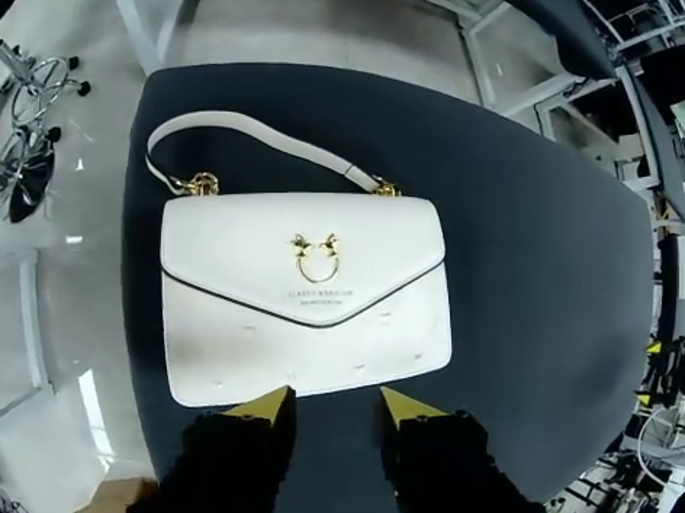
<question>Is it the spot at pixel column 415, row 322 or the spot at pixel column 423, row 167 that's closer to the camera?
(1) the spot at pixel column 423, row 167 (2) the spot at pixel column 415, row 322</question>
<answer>2</answer>
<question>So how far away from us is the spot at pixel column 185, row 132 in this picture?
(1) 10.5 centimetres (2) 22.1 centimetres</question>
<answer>2</answer>
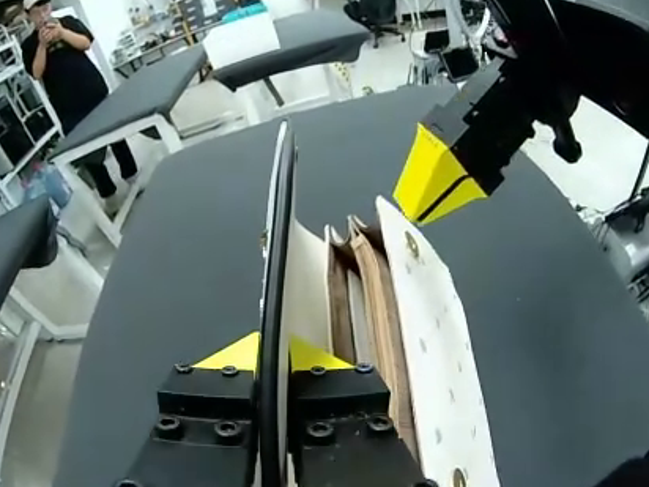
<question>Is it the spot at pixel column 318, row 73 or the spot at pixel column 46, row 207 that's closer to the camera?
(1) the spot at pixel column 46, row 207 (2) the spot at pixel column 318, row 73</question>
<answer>1</answer>
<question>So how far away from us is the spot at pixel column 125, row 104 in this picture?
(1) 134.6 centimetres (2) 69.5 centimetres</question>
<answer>1</answer>
